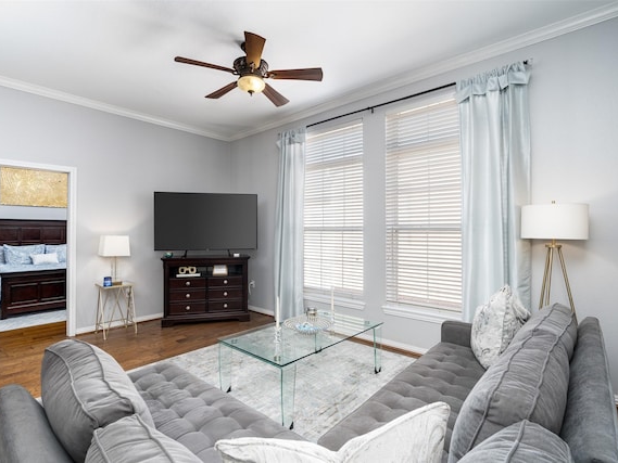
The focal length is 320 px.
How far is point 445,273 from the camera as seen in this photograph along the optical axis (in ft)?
10.5

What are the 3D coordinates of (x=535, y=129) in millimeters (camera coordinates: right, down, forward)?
(1895, -854, 2723)

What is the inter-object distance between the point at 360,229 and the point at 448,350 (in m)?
1.89

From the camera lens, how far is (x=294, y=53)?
9.78 ft

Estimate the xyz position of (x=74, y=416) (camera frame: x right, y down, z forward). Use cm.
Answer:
(-65, 51, 86)

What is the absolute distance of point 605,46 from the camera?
246 cm

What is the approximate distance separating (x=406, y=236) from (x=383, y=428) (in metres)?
2.95

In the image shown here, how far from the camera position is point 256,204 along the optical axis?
4826 mm

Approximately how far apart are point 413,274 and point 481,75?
1.99 m

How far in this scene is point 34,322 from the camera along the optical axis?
4.40 metres

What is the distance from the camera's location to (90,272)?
4022 millimetres

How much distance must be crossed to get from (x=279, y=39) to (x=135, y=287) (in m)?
3.73

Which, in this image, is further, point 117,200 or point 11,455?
point 117,200

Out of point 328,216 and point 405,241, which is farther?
point 328,216

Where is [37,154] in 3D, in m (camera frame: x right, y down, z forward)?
(-3.15, -0.89, 3.59)

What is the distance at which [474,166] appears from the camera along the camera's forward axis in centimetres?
291

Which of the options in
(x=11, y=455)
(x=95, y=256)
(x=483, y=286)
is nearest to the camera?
(x=11, y=455)

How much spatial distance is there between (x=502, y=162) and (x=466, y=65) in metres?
1.04

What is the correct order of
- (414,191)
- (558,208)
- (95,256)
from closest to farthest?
1. (558,208)
2. (414,191)
3. (95,256)

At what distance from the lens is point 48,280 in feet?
16.4

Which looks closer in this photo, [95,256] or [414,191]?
[414,191]

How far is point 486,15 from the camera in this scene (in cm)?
251

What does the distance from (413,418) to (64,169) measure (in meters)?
4.59
